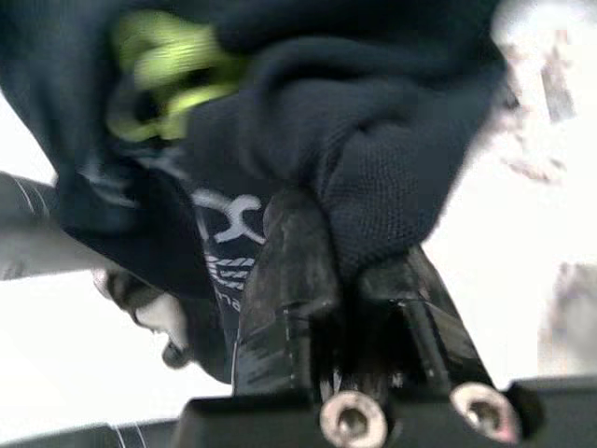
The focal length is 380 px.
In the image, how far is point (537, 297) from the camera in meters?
0.773

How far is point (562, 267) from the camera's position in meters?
0.792

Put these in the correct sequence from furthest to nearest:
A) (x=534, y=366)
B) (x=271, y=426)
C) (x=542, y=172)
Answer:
(x=542, y=172) > (x=534, y=366) > (x=271, y=426)

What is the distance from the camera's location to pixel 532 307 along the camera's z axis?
765mm

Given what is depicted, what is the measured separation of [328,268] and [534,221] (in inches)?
37.27

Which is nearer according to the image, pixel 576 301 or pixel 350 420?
pixel 350 420

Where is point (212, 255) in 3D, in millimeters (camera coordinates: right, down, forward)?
(-32, 13, 137)

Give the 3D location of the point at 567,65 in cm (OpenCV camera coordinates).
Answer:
(74.7, -42.8, 104.7)

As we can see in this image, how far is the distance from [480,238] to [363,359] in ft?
2.886

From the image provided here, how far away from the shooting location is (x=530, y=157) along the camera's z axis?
926 mm

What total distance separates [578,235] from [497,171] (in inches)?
8.73

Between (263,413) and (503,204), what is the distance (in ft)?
3.133

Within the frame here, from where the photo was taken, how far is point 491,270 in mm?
811

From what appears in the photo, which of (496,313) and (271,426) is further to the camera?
(496,313)

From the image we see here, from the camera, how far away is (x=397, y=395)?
61mm

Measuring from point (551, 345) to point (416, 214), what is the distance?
850 mm

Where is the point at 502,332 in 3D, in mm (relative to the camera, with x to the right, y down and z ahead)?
(407, 226, 752)

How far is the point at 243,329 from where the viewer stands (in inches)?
2.40

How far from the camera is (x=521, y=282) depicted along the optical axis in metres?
0.791

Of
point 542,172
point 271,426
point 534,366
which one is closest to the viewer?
point 271,426

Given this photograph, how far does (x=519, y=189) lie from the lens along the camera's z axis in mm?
889

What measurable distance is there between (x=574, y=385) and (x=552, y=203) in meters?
0.968
